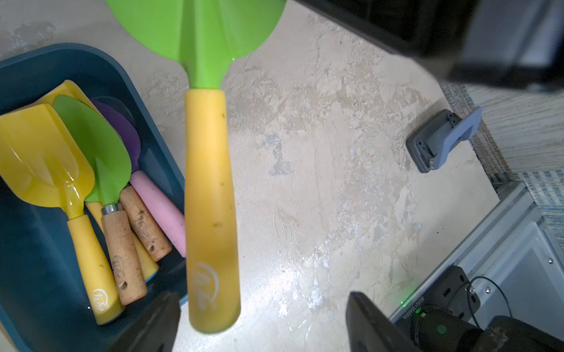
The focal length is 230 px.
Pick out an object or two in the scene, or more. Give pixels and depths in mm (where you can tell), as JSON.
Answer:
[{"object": "shovel", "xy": [211, 151], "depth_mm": 95}, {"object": "yellow handle", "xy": [211, 205]}]

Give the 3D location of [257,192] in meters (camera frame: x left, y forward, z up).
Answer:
(0.033, 0.297, -0.020)

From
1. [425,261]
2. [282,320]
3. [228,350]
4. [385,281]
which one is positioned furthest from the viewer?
[425,261]

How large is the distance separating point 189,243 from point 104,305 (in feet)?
0.613

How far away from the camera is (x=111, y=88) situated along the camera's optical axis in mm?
227

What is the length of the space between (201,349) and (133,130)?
242 mm

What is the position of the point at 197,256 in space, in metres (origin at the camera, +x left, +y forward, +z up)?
(0.036, 0.096, -0.032)

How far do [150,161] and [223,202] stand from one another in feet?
0.659

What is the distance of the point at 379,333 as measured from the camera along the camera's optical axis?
2.91 inches

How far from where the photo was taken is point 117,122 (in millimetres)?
227

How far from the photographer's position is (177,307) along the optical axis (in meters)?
0.093

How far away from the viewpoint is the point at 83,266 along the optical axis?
0.656ft

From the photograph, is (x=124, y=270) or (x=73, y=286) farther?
(x=73, y=286)

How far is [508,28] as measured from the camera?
0.047m

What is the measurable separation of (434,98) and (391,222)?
0.212 m

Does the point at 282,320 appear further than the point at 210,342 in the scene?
Yes

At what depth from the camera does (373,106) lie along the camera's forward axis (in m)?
0.365

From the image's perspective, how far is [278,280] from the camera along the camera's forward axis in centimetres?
29.6
